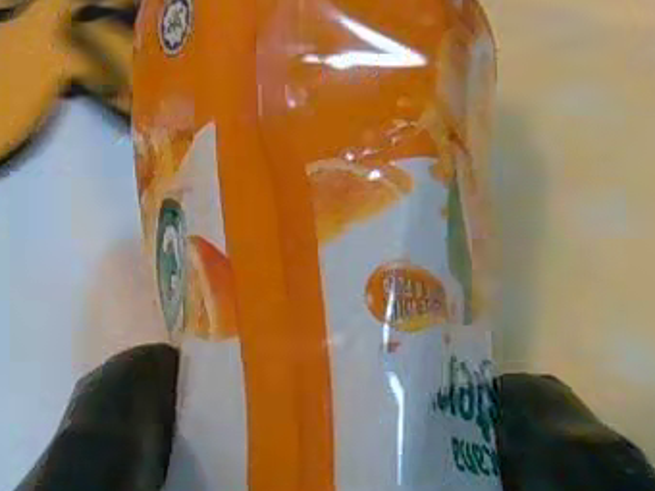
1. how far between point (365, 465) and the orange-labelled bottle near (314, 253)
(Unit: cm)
2.3
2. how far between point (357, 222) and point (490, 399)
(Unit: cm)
2.3
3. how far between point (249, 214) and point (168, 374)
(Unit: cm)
2.1
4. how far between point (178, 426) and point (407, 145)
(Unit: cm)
4.0
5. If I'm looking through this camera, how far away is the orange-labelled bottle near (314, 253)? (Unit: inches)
3.3
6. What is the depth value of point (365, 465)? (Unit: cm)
7.3
